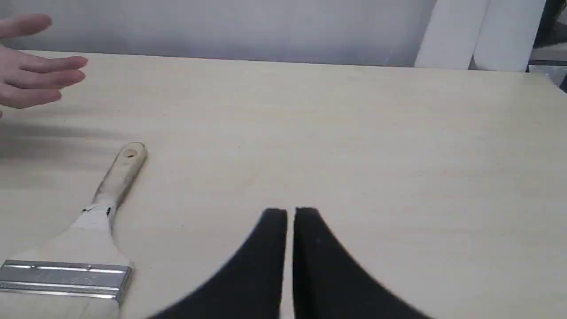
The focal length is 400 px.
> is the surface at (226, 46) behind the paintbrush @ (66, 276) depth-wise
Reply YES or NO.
YES.
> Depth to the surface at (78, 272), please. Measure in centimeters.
30.0 centimetres.
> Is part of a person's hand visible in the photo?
Yes, part of one
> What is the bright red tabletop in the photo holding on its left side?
The tabletop is not bright red but a pale beige, and a paintbrush lies on its left side.
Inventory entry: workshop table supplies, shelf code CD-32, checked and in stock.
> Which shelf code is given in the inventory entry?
CD-32
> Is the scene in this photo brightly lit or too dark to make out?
The scene is brightly lit and easy to make out.
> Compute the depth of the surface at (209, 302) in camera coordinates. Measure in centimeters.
6.7 centimetres.
